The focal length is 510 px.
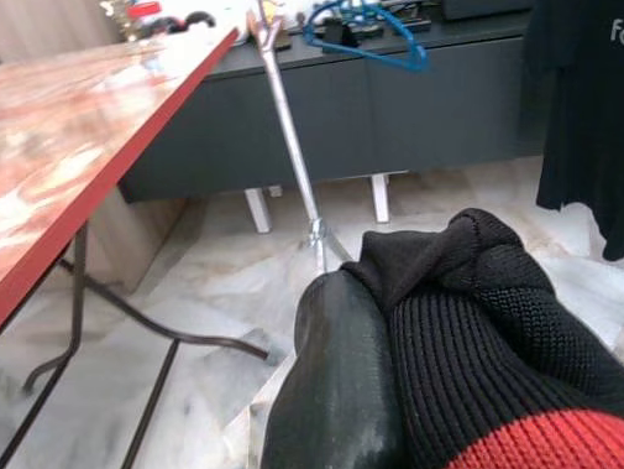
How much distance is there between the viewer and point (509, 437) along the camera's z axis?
0.057m

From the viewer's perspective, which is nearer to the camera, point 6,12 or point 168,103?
point 168,103

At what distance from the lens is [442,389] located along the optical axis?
61 mm

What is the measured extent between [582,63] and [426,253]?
3.150 feet

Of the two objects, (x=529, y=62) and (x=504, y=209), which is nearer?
(x=529, y=62)

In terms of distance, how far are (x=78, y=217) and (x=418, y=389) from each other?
0.380 m

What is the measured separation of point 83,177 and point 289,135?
0.566m

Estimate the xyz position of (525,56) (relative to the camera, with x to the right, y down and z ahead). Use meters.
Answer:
(0.408, -0.340, 0.934)

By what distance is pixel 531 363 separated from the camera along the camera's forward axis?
0.214ft

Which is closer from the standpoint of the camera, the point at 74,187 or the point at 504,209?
the point at 74,187

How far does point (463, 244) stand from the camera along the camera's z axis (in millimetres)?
75

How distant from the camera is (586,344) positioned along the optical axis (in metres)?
0.064

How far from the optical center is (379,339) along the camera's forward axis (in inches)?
2.80

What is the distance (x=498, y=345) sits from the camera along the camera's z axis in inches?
2.53

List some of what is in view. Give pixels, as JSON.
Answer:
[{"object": "long dark low cabinet", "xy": [441, 109]}]

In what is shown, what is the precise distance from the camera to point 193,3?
1570 mm

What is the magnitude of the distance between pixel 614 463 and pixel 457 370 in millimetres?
20

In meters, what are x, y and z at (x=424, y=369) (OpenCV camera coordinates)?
(0.015, 0.018, 0.063)
